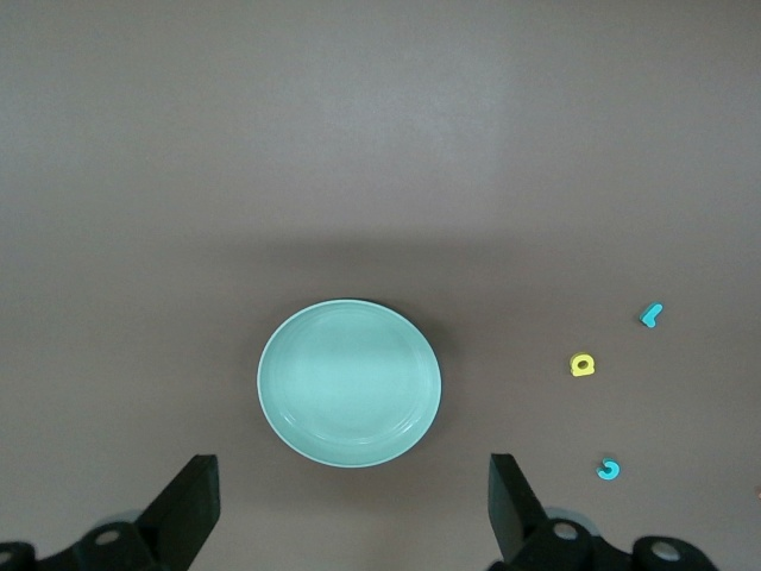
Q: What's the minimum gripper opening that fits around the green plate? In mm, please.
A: 197
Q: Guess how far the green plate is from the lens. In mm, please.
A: 514
